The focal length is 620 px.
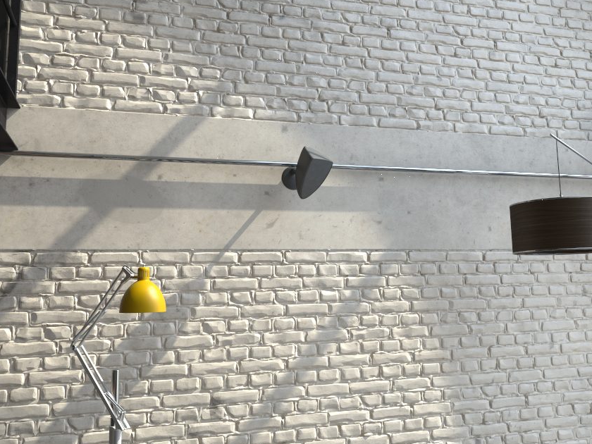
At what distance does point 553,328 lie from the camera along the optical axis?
164 inches

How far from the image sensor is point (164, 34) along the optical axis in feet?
12.0

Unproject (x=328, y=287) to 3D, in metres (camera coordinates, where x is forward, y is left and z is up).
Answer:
(3.76, -0.19, -0.39)

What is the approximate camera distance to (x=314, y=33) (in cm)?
392

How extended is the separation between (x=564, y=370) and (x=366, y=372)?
142cm

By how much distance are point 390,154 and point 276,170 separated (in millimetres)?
768

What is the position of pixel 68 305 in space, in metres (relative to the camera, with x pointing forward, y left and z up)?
(3.36, 1.20, -0.44)

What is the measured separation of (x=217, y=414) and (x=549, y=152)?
2.81 metres

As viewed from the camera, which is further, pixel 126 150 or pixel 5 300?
pixel 126 150

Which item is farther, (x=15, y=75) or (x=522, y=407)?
(x=522, y=407)

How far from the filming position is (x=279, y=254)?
3699mm

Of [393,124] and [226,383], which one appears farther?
[393,124]

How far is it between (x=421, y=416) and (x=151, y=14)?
291 cm

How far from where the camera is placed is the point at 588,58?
14.8ft

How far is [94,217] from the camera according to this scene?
3.44m

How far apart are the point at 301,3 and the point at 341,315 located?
1.97 m

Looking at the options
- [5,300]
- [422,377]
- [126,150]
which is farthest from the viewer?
[422,377]

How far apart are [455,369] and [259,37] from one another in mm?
2408

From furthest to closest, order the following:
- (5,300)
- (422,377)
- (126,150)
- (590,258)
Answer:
(590,258), (422,377), (126,150), (5,300)

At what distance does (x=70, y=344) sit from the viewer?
334 centimetres

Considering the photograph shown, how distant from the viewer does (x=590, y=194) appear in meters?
4.37

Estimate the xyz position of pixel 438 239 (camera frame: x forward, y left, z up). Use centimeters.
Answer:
(400, -92, -11)

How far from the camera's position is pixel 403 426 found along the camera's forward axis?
380cm
